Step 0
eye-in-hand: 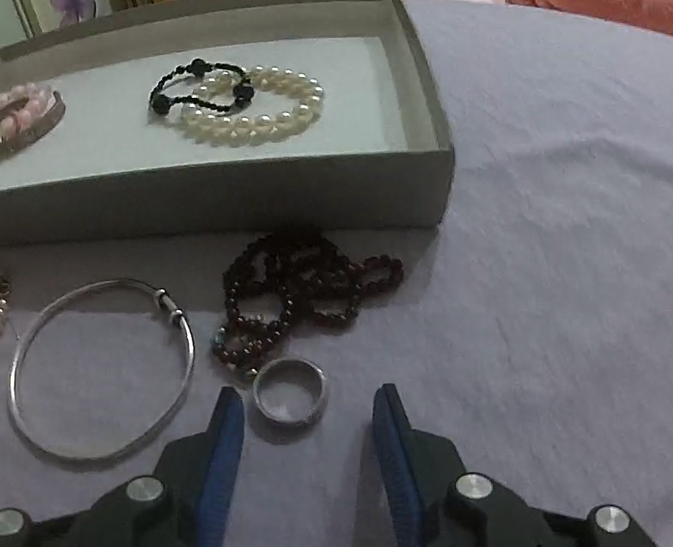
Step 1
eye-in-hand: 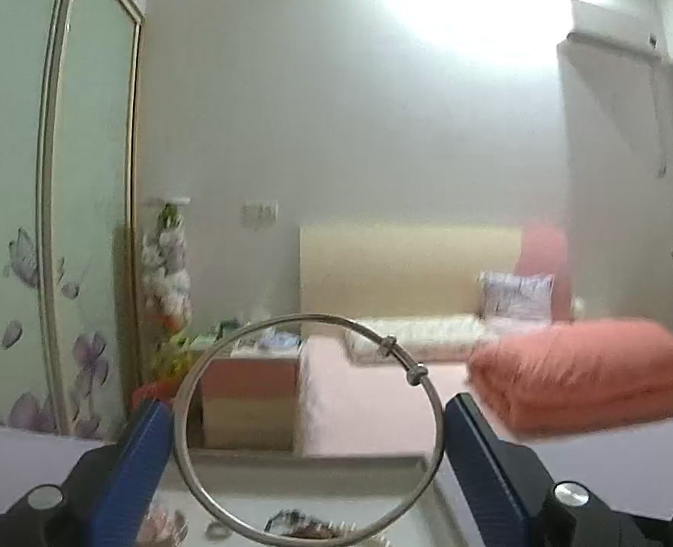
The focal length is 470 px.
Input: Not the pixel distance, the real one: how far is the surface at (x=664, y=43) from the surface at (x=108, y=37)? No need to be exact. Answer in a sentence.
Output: distance from the surface at (x=664, y=43) to the surface at (x=108, y=37) is roughly 3492mm
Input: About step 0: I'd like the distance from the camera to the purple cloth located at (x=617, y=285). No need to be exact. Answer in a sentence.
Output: In camera coordinates, the purple cloth located at (x=617, y=285) has a depth of 150mm.
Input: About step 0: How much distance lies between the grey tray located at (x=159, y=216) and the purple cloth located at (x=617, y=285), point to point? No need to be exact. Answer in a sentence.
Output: Measured in 3D, the distance from the grey tray located at (x=159, y=216) to the purple cloth located at (x=617, y=285) is 169mm.
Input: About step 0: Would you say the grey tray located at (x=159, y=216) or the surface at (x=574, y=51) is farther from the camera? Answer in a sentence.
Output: Ranking the grey tray located at (x=159, y=216) and the surface at (x=574, y=51) by depth, the farther comes out as the surface at (x=574, y=51).
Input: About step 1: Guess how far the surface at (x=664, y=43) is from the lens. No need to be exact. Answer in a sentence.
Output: The surface at (x=664, y=43) has a depth from the camera of 2434mm.
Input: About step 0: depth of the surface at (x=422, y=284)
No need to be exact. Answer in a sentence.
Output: Measured from the camera, the surface at (x=422, y=284) is 154mm away.
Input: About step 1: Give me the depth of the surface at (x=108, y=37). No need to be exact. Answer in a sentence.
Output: The distance from the camera to the surface at (x=108, y=37) is 1809mm.
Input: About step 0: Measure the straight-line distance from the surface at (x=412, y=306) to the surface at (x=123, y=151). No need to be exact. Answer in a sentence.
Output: In the real scene, the surface at (x=412, y=306) and the surface at (x=123, y=151) are separated by 160mm, point to point.
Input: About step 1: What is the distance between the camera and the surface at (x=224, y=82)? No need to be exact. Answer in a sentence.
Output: The scene depth at the surface at (x=224, y=82) is 2269mm.
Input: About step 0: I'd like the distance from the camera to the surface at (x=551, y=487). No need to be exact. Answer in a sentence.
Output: The distance from the camera to the surface at (x=551, y=487) is 109mm.
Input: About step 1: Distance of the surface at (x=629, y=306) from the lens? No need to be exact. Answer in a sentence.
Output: The surface at (x=629, y=306) is at a depth of 2477mm.
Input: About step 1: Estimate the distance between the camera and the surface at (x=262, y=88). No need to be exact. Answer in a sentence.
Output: The surface at (x=262, y=88) sits 2286mm from the camera.
